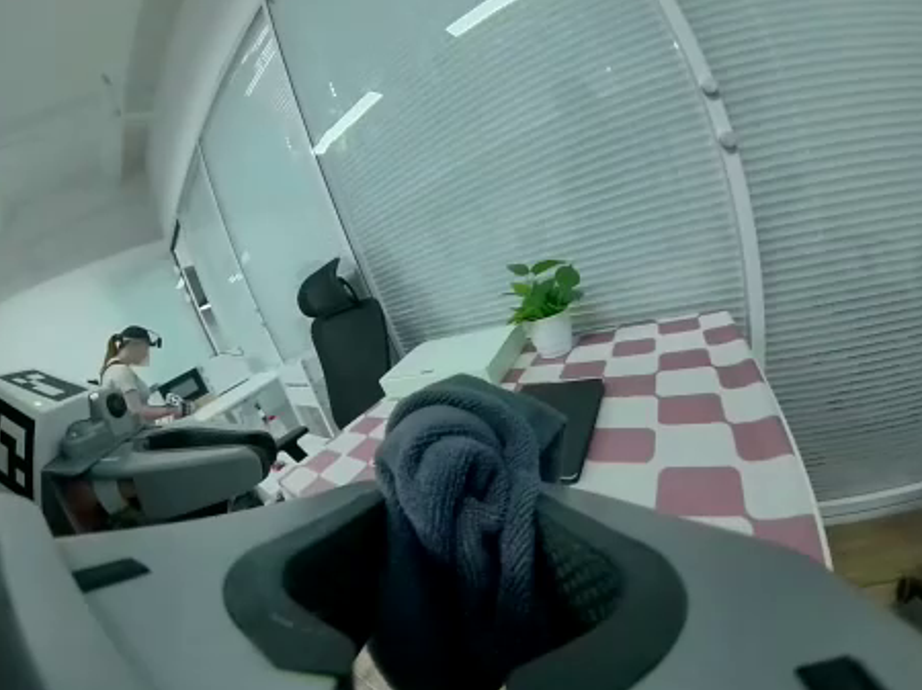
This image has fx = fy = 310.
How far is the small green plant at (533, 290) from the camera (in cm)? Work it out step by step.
Physical size ~ 15.7 cm
Edges: (506, 294), (577, 286)
Apparent size = sqrt((577 - 506)**2 + (294 - 286)**2) = 71 px
Distance from the camera = focal length * physical size / apparent size = 310 * 15.7 / 71 = 68.5 cm
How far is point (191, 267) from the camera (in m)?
2.785
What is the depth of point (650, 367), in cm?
46.8
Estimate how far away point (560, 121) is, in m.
0.582
